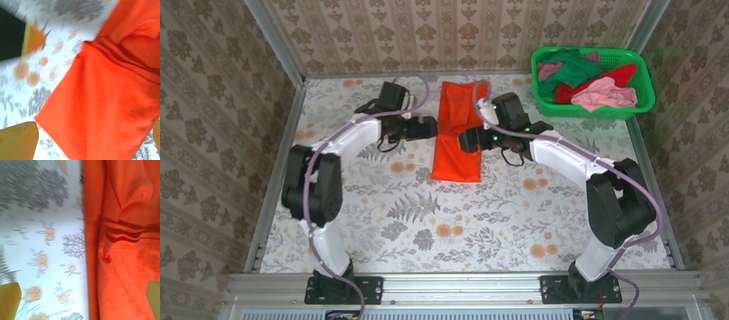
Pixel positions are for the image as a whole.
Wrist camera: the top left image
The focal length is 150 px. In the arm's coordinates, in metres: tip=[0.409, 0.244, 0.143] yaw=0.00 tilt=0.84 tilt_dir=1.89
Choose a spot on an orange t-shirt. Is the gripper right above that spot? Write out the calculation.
Orange t-shirt: pixel (123, 76)
Where the gripper would land: (121, 125)
Offset right in the picture ≈ 0.006 m
Offset up in the picture ≈ 0.066 m
Picture right, in the arm's axes = (cos(yaw), sin(yaw)) = (cos(0.00), sin(0.00)) = (1.000, 0.000)
Picture up, in the arm's axes = (-sin(yaw), cos(yaw)) = (0.000, 1.000)
Move = offset right × picture right + offset up × picture up = 0.006 × (1.000, 0.000) + 0.066 × (0.000, 1.000) = (0.006, 0.066) m
Goal = tip + move = (0.409, 0.244) + (0.006, 0.066) = (0.415, 0.310) m
Length of the move = √(0.006² + 0.066²) = 0.066 m
Lined up (within 0.02 m)? 0.066 ≥ 0.02, so no
